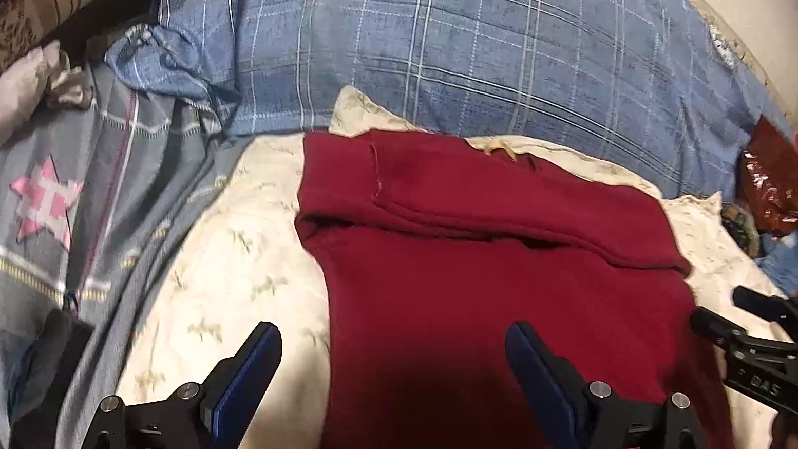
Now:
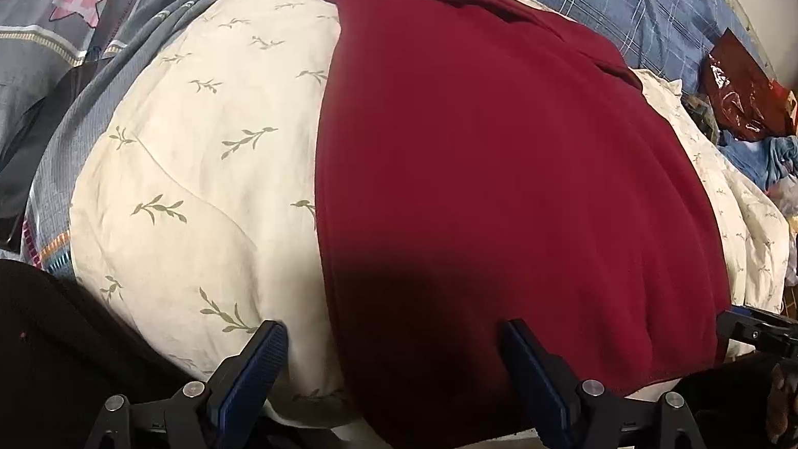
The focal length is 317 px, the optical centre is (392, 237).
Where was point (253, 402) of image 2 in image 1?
on the gripper
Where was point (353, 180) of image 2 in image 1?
out of view
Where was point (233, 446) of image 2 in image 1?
on the gripper
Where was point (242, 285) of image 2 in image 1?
out of view
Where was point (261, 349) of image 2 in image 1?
on the gripper
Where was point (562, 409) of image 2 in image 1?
on the gripper
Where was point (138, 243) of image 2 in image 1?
out of view
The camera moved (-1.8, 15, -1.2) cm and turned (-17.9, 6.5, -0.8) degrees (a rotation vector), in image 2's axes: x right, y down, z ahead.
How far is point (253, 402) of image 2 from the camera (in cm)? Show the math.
In image 1: it moves with the camera, so can't triangulate
Depth by eye ≈ 7.8 cm
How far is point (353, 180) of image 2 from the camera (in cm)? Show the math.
In image 1: out of view, so can't triangulate
Depth by eye ≈ 12.2 cm
